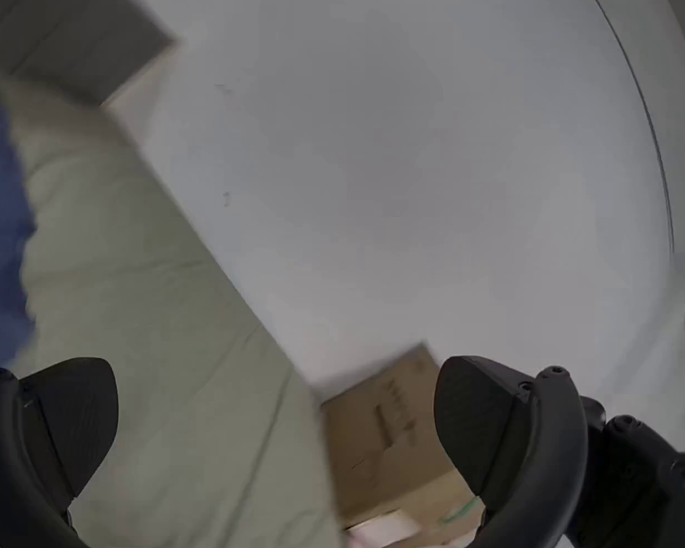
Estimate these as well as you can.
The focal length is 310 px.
Which is further off, the surface at (499,224) or the surface at (343,465)?
The surface at (499,224).
distance from camera to the surface at (281,210)?
106.8 centimeters.
Which is nearest the camera out of the surface at (322,63) and the surface at (457,162)?
The surface at (322,63).
What is the distance between the camera and the surface at (403,334)?
129.0 centimeters.
From this vantage point, how far off is the surface at (456,325)?
132.3 centimeters.
